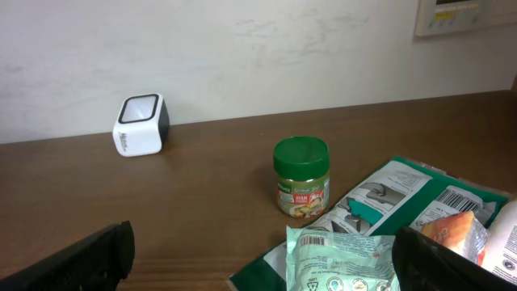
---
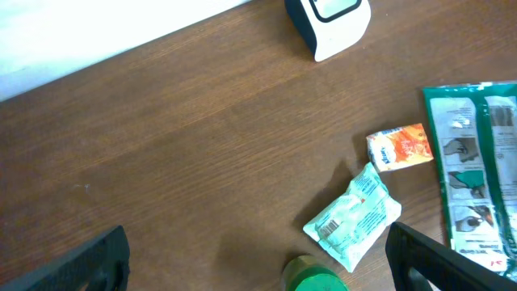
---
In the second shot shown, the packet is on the right.
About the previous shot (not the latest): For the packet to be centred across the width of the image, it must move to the left.
